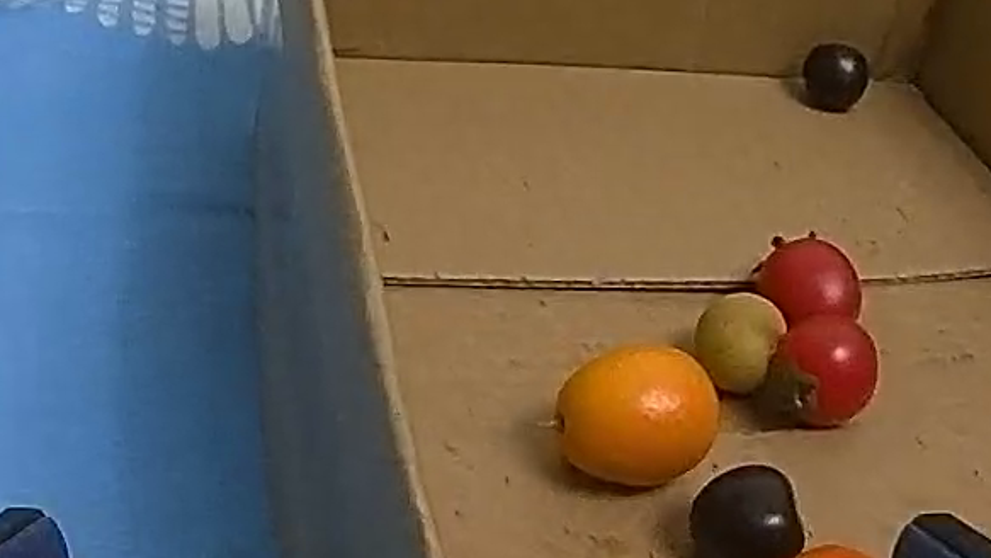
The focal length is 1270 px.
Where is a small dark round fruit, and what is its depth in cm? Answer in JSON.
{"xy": [830, 75], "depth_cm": 50.0}
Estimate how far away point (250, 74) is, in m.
0.518
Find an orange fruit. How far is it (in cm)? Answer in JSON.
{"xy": [641, 414], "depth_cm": 31.6}
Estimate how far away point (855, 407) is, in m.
0.355
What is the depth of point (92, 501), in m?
0.333
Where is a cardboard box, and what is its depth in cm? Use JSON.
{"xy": [537, 130], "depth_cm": 46.6}
